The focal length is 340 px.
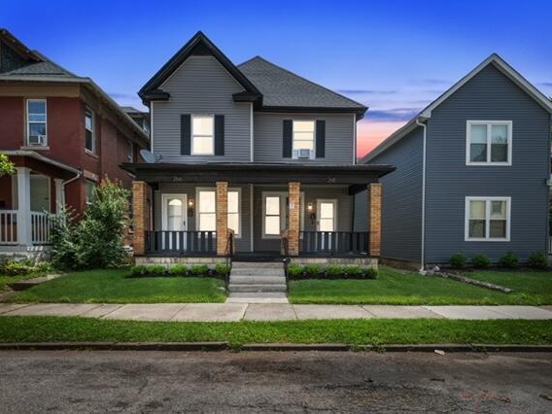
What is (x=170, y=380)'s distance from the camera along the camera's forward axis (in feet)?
14.2

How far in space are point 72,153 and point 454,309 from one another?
1425 centimetres

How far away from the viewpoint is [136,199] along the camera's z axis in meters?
11.4

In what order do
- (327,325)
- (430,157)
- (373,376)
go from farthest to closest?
(430,157) → (327,325) → (373,376)

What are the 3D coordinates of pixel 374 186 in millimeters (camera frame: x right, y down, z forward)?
(3355, -713, 11806)

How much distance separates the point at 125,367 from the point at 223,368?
1.36 m

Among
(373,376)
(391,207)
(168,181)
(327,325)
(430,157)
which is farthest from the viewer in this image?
(391,207)

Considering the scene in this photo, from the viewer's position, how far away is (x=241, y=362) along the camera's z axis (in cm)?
497

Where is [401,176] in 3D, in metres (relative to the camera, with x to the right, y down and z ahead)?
(6.03, -1.47, 16.68)

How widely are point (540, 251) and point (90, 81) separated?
19443 mm

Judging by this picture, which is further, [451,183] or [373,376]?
[451,183]

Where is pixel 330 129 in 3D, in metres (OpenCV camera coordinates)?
(2.32, -3.28, 14.64)

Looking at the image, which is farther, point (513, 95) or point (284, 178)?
point (513, 95)

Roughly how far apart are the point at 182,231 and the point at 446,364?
878 cm

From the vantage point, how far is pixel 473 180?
14.5 metres

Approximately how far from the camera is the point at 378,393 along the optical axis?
412cm

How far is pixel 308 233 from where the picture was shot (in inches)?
465

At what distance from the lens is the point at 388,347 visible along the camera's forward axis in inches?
217

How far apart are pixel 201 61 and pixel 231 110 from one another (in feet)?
7.45

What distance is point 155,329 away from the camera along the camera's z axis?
599cm

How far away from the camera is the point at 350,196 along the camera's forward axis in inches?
576

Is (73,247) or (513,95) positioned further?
(513,95)

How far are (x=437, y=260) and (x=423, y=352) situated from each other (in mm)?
9737
